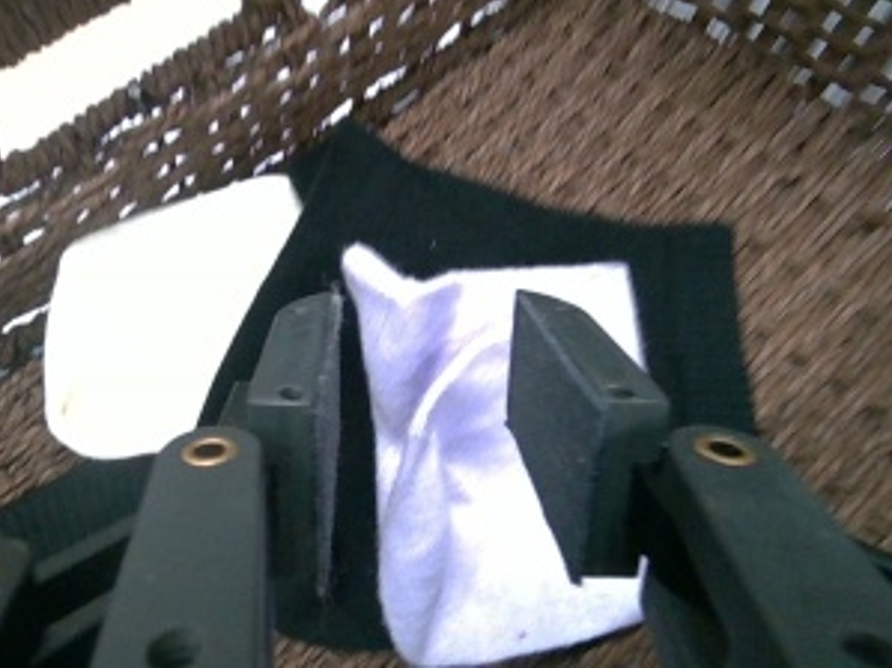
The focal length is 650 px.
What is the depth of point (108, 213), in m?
0.19
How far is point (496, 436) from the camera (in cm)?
14.8
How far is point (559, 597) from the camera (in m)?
0.15
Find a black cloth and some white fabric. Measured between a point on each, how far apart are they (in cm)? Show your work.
Black cloth: at (434, 219), depth ~ 17.1 cm
White fabric: at (162, 275), depth ~ 19.1 cm
Difference across the image ~ 7.9 cm
Depth difference = 19.1 - 17.1 = 2.0 cm
Total distance = sqrt(difference across the image**2 + depth difference**2) = sqrt(7.9**2 + 2.0**2) = 8.1 cm
